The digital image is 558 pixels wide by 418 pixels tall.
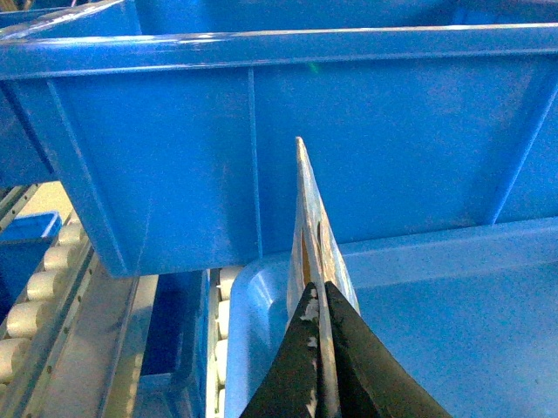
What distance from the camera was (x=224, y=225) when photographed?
0.245m

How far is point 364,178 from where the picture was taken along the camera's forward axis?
0.239 metres

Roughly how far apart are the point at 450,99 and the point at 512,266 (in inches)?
6.23

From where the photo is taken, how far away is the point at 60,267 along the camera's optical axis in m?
0.344

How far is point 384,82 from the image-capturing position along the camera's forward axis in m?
0.198

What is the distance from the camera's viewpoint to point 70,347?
25.9 centimetres

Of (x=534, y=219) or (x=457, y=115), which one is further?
(x=534, y=219)

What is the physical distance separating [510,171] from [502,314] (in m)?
0.106

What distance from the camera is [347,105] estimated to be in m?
0.203

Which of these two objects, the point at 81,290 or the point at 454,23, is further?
the point at 454,23

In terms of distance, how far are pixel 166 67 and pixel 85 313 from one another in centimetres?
20.2

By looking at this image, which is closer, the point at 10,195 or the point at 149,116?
the point at 149,116

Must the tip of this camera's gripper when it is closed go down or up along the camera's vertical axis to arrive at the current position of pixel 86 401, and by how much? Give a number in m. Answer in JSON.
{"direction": "down", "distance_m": 0.092}

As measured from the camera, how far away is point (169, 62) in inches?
6.65

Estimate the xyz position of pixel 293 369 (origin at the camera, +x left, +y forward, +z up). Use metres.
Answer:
(-0.001, 0.066, -0.029)

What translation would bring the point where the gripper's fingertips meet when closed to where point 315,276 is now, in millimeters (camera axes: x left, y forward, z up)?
(1, 2, 5)

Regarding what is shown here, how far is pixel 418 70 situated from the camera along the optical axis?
7.77 inches

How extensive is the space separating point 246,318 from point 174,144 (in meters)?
0.119

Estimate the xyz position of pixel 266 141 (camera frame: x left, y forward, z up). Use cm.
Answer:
(1.3, 20.9, 4.5)

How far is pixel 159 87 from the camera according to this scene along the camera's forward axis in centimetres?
18.0

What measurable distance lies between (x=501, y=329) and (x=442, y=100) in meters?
0.164

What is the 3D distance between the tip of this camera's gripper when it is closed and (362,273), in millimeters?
178

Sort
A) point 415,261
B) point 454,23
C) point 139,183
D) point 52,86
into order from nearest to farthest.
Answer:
point 52,86 → point 139,183 → point 415,261 → point 454,23

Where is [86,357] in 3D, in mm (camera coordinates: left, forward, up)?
(144, 248, -101)

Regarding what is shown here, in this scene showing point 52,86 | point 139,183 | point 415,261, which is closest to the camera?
point 52,86

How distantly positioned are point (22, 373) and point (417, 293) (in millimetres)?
294

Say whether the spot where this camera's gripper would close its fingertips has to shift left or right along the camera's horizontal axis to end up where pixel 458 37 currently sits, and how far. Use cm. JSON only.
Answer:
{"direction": "right", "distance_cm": 8.0}
